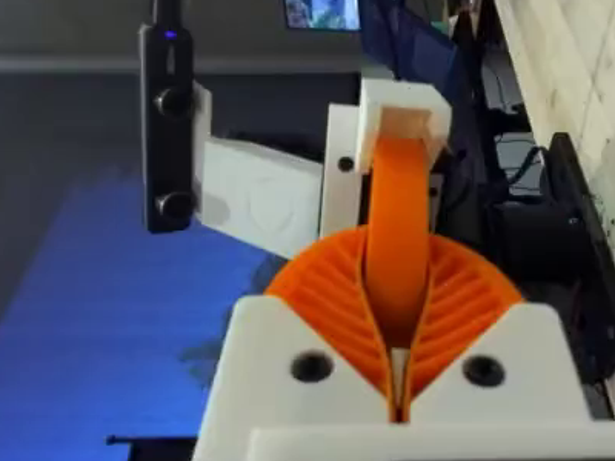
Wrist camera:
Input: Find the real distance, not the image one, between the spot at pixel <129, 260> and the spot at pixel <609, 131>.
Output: A string stretched from the spot at pixel <129, 260> to the spot at pixel <609, 131> would measure 226.4 cm.
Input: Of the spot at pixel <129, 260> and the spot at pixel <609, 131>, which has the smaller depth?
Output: For the spot at pixel <129, 260> versus the spot at pixel <609, 131>, closer to the camera is the spot at pixel <609, 131>.
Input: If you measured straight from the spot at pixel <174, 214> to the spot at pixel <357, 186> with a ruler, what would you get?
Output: In the real scene, the spot at pixel <174, 214> and the spot at pixel <357, 186> are separated by 13.8 cm, point to point.
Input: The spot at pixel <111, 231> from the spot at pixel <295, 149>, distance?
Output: The straight-line distance between the spot at pixel <111, 231> and the spot at pixel <295, 149> is 232.6 cm.
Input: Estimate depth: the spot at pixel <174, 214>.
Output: The spot at pixel <174, 214> has a depth from the camera of 36.3 cm.
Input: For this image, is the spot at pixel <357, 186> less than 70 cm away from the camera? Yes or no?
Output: Yes
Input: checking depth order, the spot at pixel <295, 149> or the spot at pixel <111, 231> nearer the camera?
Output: Between the spot at pixel <111, 231> and the spot at pixel <295, 149>, the nearer to the camera turns out to be the spot at pixel <295, 149>.
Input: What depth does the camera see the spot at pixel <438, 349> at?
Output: The spot at pixel <438, 349> appears at a camera distance of 11.8 cm.
